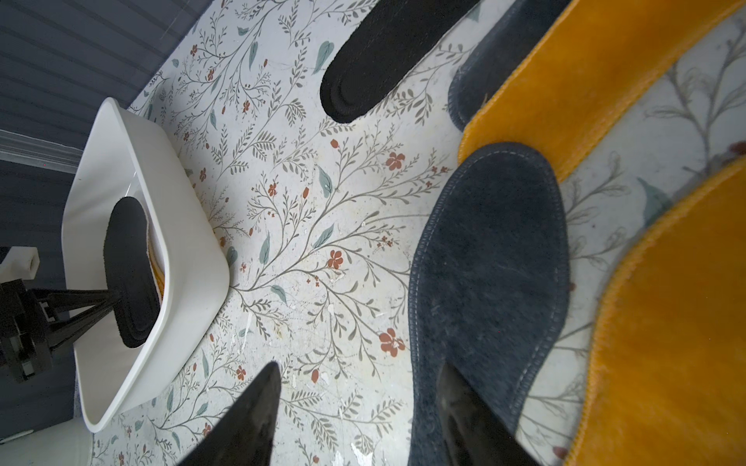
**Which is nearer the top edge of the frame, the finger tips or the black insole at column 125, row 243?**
The black insole at column 125, row 243.

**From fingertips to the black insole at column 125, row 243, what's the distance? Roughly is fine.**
44 centimetres.

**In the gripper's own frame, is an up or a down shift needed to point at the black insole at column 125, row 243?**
Down.

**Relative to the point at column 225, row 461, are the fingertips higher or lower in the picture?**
Higher.

